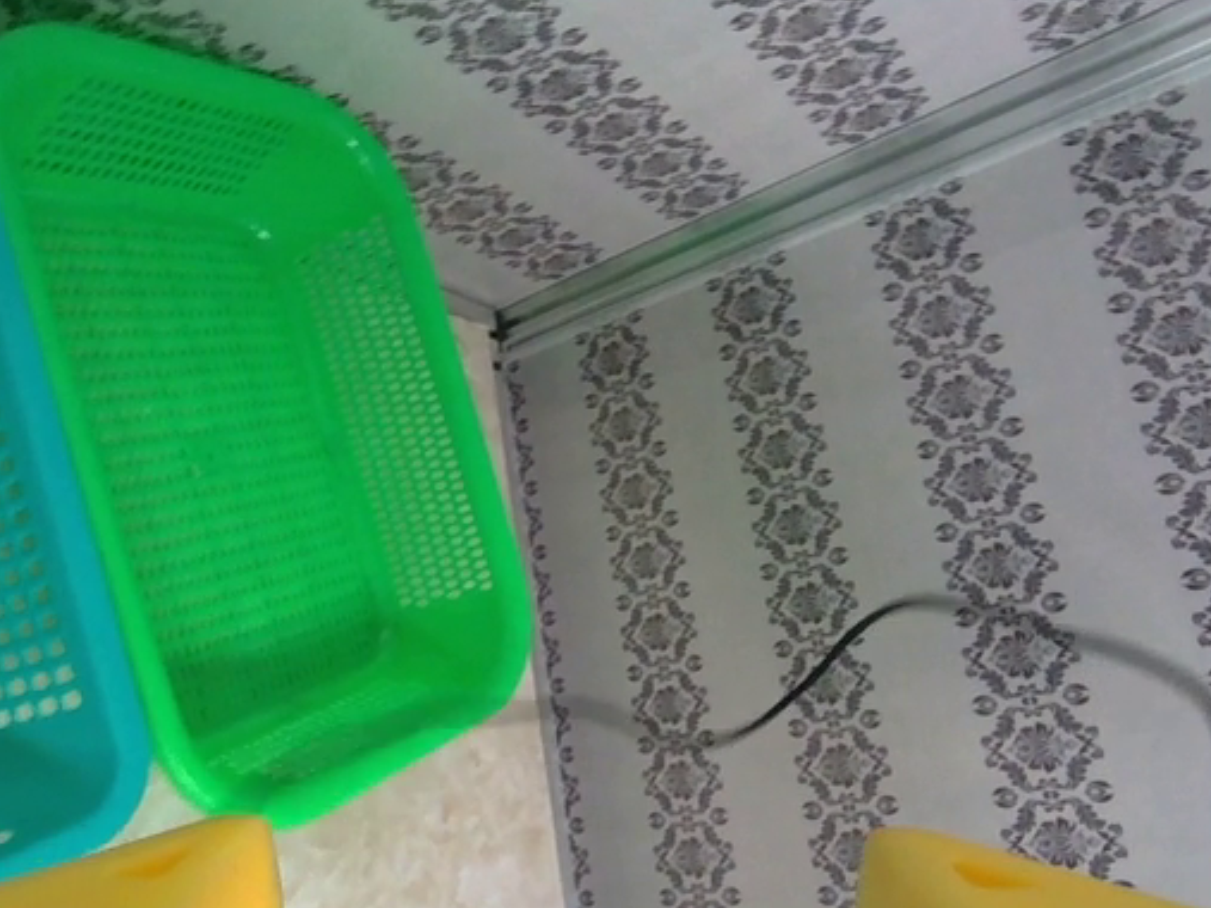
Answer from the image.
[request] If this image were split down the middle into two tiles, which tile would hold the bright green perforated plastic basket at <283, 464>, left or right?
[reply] left
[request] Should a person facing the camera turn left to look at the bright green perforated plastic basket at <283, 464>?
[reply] no
